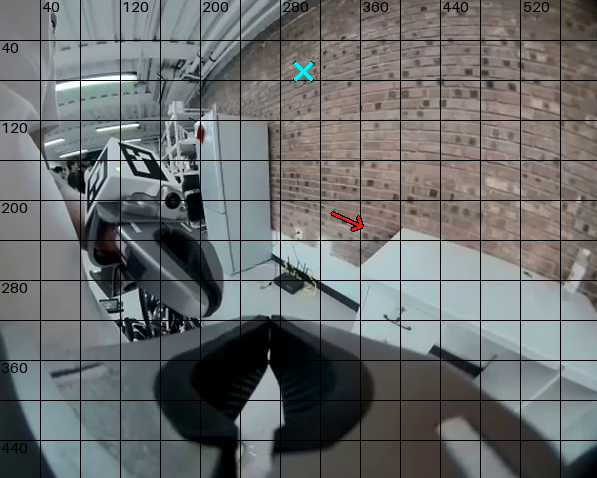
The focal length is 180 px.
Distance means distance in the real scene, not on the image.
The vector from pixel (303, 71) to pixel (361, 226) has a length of 131.5 centimeters.
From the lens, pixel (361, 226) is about 125.8 centimeters away.
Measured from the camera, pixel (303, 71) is 111.5 centimeters away.
